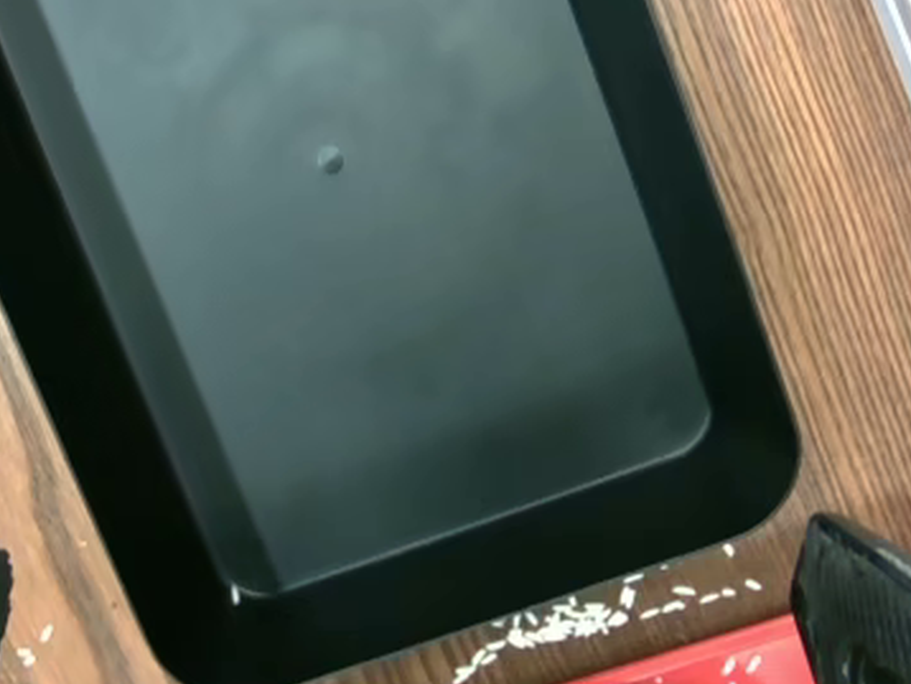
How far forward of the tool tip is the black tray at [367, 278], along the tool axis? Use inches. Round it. 6 inches
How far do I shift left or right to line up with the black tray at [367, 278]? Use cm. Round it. left by 1 centimeter
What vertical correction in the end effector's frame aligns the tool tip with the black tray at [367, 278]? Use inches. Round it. down by 2 inches
